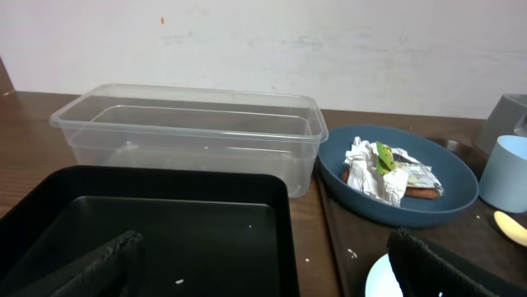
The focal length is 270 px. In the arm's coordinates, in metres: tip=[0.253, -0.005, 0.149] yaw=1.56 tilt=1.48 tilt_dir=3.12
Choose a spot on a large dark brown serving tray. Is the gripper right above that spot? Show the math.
Large dark brown serving tray: at (469, 235)
Spot straight below the gripper: below the image
Error right in the image ~ 0.257 m
Error up in the image ~ 0.153 m
Image right, in the arm's axes = (cos(yaw), sin(yaw)) = (cos(1.56), sin(1.56)) = (0.011, 1.000)
Image up, in the arm's axes = (-sin(yaw), cos(yaw)) = (-1.000, 0.011)
Move = error right * image right + error up * image up = 0.257 * (0.011, 1.000) + 0.153 * (-1.000, 0.011) = (-0.150, 0.259) m
Target = tip + move = (0.253, -0.005) + (-0.150, 0.259) = (0.103, 0.254) m
Distance to move = sqrt((-0.150)**2 + 0.259**2) = 0.299 m
Lined up (within 0.02 m)? 0.299 >= 0.02, so no
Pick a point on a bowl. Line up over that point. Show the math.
Bowl: at (420, 213)
Spot straight below the gripper: below the image
Error right in the image ~ 0.174 m
Error up in the image ~ 0.142 m
Image right, in the arm's axes = (cos(yaw), sin(yaw)) = (cos(1.56), sin(1.56)) = (0.011, 1.000)
Image up, in the arm's axes = (-sin(yaw), cos(yaw)) = (-1.000, 0.011)
Move = error right * image right + error up * image up = 0.174 * (0.011, 1.000) + 0.142 * (-1.000, 0.011) = (-0.140, 0.176) m
Target = tip + move = (0.253, -0.005) + (-0.140, 0.176) = (0.113, 0.171) m
Distance to move = sqrt((-0.140)**2 + 0.176**2) = 0.225 m
Lined up to begin with (within 0.02 m)? 0.225 >= 0.02, so no
